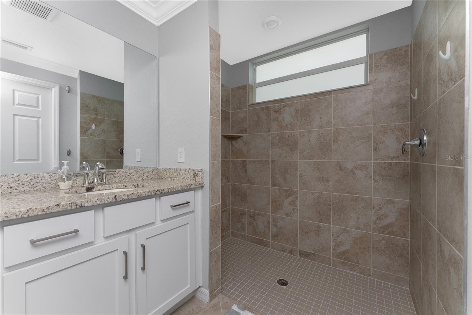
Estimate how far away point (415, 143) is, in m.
1.185
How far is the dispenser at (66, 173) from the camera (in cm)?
108.5
